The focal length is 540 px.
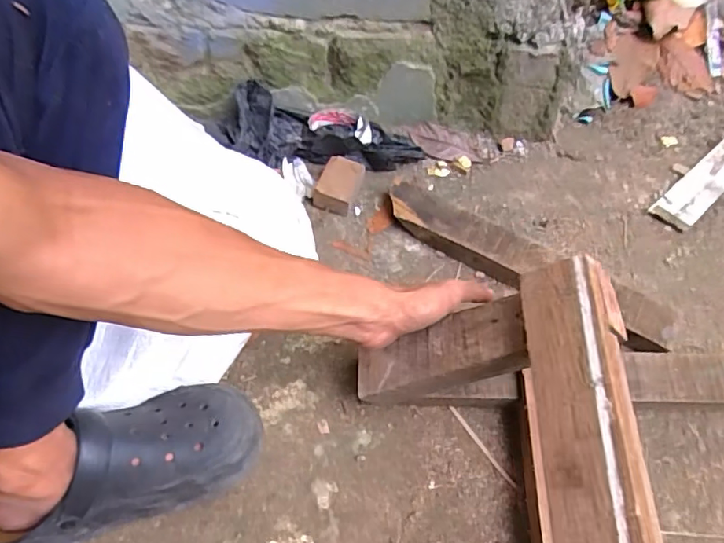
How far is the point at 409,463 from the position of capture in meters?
0.584

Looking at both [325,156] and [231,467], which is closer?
[231,467]

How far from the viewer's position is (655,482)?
1.903ft

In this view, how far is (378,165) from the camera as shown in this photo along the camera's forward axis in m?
0.796

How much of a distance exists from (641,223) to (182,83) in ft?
2.259

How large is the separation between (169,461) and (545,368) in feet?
1.117

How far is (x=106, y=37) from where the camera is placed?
30.6 centimetres

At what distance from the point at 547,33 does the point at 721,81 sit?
414mm

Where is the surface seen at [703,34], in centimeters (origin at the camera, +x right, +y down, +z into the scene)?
(59.6, -41.2, 94.1)

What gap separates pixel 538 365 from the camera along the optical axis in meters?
0.403

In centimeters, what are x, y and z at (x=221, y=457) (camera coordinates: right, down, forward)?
(-13.0, 17.3, 49.9)

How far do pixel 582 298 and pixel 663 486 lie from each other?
324mm

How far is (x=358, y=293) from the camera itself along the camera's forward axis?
44.1 cm

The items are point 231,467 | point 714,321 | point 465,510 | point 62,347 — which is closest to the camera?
point 62,347

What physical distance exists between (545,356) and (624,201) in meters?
0.489

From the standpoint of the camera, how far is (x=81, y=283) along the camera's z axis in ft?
0.967

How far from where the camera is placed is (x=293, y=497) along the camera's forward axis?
0.563m

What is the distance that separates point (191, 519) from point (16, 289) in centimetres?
36.4

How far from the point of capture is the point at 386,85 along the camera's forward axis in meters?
0.783

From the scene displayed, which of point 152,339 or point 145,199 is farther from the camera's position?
point 152,339

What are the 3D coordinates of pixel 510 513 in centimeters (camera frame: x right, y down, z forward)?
(15.7, 25.6, 56.3)

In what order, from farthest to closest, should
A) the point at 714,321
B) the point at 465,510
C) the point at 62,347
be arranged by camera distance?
the point at 714,321, the point at 465,510, the point at 62,347

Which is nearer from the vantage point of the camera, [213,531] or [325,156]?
[213,531]
